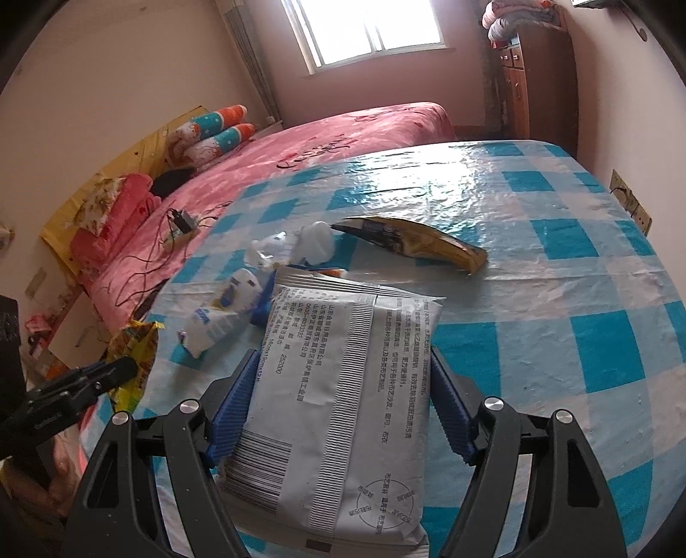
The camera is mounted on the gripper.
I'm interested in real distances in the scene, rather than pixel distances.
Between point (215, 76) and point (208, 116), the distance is 1.0 m.
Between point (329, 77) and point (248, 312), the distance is 2.8 m.
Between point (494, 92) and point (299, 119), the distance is 2.0 m.
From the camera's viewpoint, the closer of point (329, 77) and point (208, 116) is point (208, 116).
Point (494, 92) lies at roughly 1.5 m from the camera.
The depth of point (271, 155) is 1.1 m.
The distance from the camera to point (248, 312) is 0.2 m.
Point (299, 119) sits 2.5 m from the camera.
